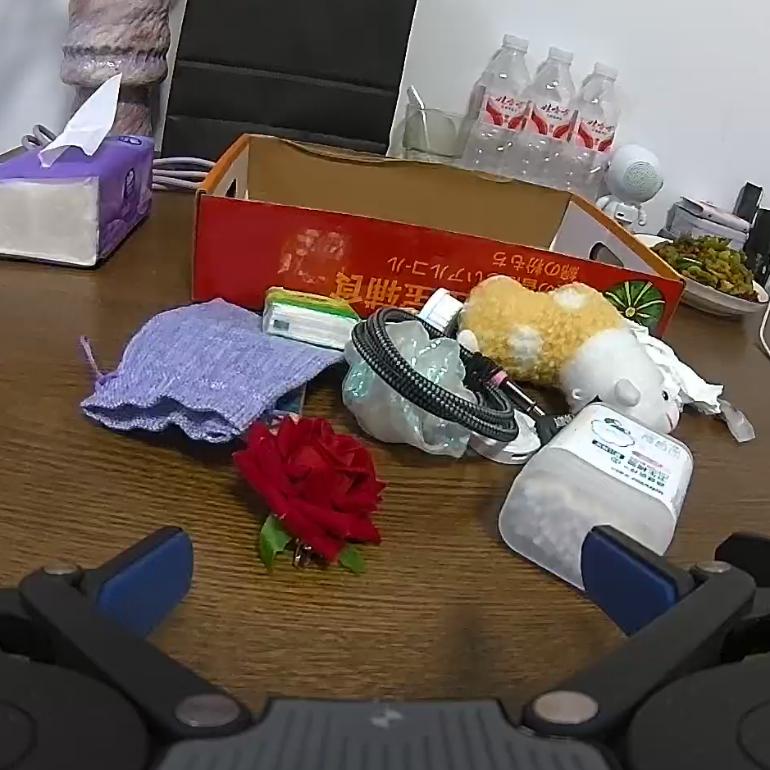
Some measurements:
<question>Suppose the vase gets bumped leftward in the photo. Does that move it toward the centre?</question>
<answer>no</answer>
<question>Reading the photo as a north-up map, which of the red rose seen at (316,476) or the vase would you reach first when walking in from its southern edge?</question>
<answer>the red rose</answer>
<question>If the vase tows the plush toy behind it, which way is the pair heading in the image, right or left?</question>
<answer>left</answer>
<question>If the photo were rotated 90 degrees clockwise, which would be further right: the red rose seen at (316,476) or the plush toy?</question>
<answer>the plush toy</answer>
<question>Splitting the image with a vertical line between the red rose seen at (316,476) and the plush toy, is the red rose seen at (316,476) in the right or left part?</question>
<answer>left</answer>
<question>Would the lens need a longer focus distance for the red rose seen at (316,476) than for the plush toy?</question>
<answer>no</answer>
